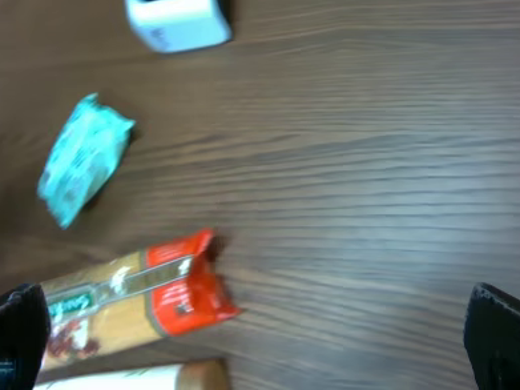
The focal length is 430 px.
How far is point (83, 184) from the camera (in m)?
0.433
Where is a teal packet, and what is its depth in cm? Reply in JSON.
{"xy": [91, 144], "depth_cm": 44.4}
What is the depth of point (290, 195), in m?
0.380
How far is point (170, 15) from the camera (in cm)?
40.6
